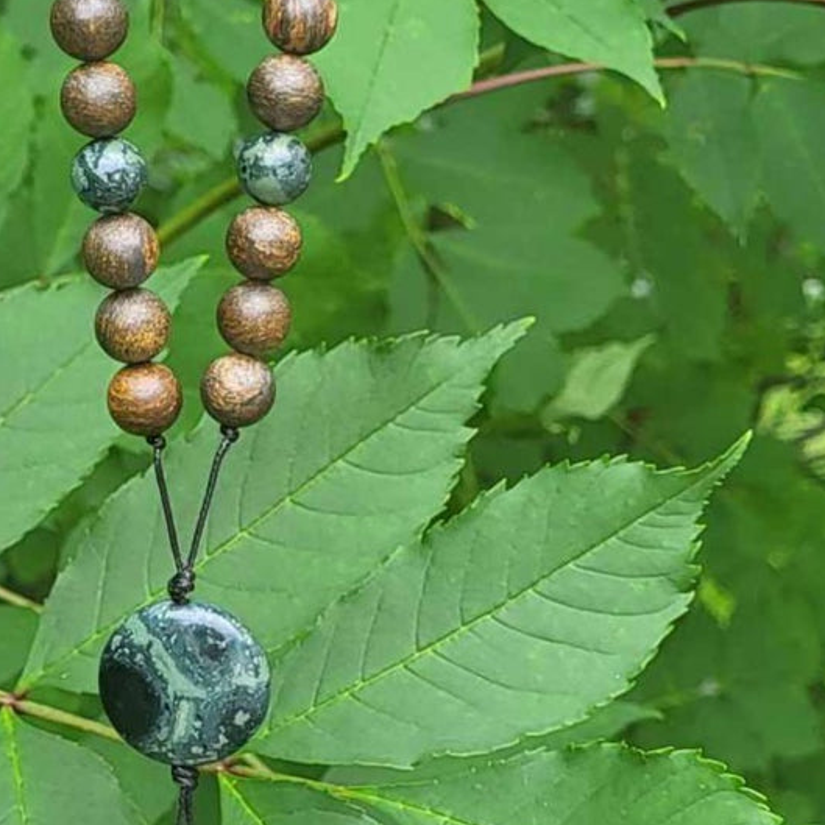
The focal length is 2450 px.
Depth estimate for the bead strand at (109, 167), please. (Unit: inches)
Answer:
11.7 inches.
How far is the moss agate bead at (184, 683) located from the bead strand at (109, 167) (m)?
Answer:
0.065 metres.
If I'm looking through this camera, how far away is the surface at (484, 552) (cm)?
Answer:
28.4 centimetres.
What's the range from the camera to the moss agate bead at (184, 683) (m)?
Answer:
0.274 metres.
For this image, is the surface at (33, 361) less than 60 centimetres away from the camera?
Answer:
Yes.
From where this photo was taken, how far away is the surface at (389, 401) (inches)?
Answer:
11.5 inches.
